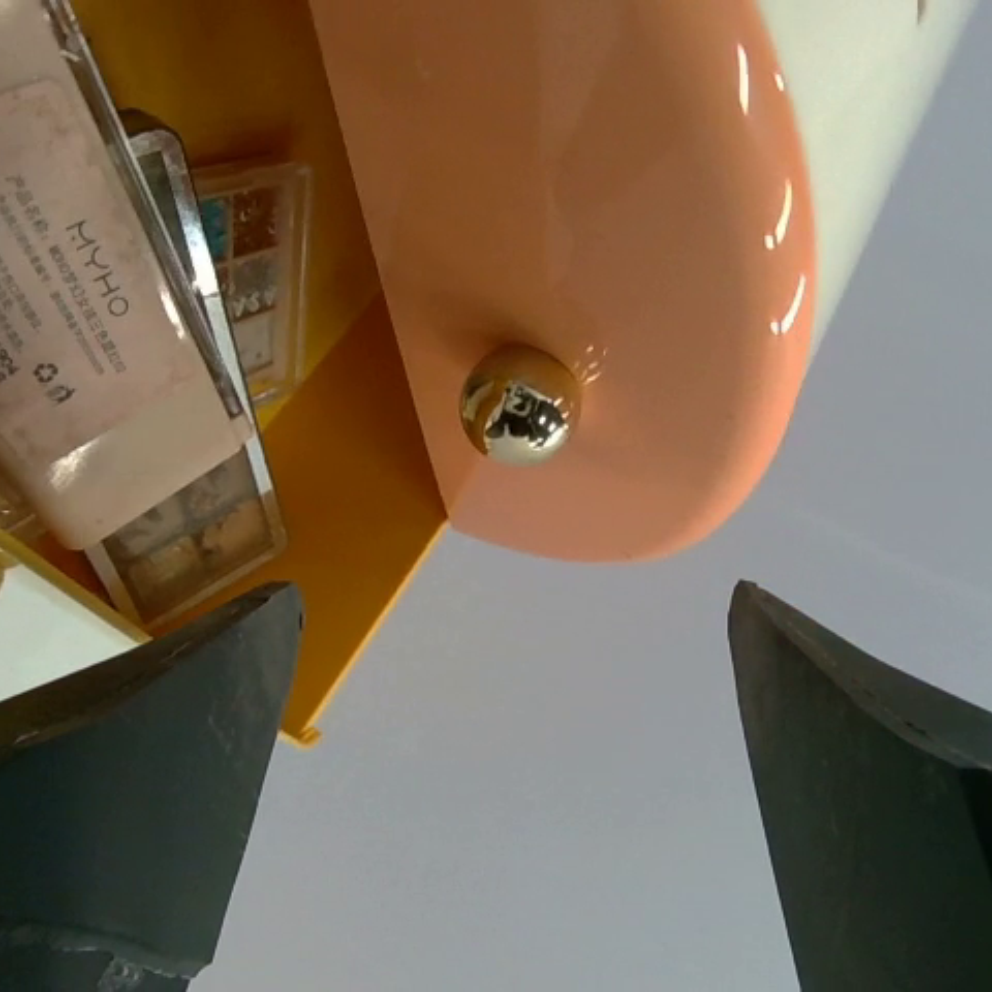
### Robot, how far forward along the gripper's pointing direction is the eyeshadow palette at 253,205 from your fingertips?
11.3 cm

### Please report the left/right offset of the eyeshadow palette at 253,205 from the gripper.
7.1 cm left

